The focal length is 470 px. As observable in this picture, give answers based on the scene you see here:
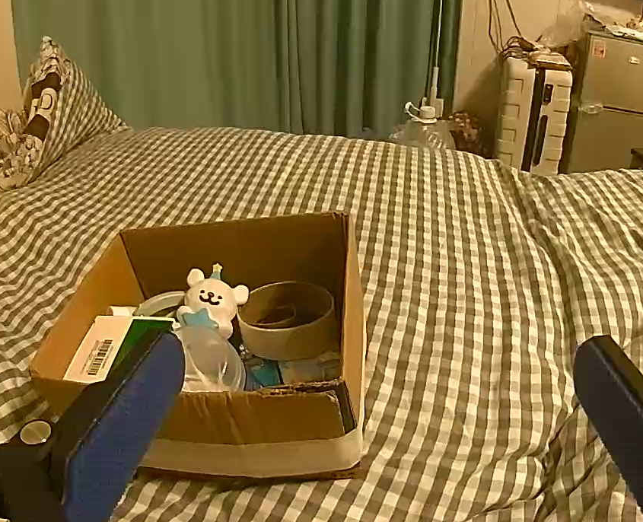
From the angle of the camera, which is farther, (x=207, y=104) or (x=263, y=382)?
(x=207, y=104)

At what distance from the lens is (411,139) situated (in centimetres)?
167.1

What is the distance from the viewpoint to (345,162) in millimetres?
695

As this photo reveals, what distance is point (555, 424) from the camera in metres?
0.340

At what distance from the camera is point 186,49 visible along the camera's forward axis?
1476mm

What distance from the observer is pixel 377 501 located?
30.1 centimetres

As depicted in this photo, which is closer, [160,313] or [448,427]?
[448,427]

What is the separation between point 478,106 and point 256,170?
1.779m

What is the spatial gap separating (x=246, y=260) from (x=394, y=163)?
346mm

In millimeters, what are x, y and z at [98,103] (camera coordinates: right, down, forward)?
(-473, -308, 859)

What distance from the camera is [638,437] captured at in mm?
73

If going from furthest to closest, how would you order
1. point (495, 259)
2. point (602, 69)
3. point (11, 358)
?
point (602, 69)
point (495, 259)
point (11, 358)

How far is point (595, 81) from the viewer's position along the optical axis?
1.535m

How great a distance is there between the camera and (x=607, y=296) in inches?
16.27

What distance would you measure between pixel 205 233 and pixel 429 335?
0.729 feet

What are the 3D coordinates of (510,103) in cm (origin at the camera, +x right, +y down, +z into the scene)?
(74.1, -61.6, 167.1)

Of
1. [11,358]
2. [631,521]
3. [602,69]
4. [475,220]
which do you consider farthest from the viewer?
[602,69]

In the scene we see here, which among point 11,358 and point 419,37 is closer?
point 11,358

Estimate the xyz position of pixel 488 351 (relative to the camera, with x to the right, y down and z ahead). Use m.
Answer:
(0.150, 0.086, 0.406)

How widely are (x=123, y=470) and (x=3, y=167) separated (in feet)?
2.407

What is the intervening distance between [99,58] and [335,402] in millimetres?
1232

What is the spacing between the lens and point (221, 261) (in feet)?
1.377

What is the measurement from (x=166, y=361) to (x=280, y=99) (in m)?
2.441
